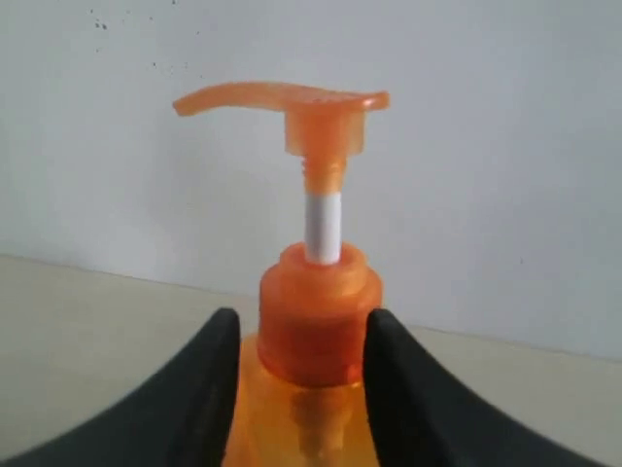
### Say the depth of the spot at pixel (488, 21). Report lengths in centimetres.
Around 43.0 cm

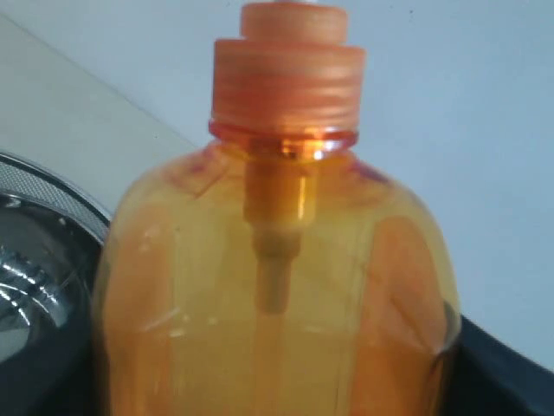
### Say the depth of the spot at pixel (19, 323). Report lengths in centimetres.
Around 21.8 cm

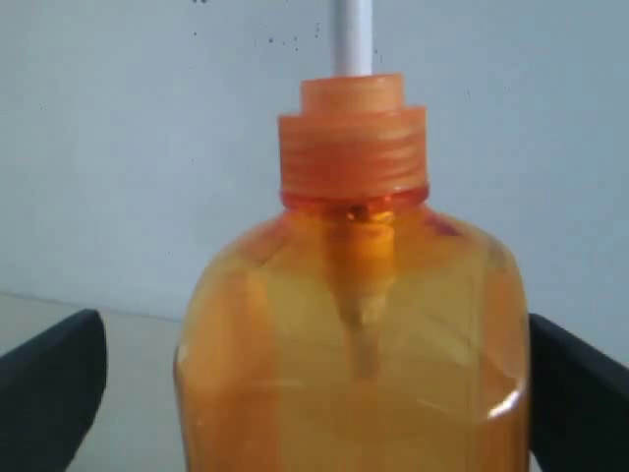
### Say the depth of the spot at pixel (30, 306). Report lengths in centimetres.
Around 56.6 cm

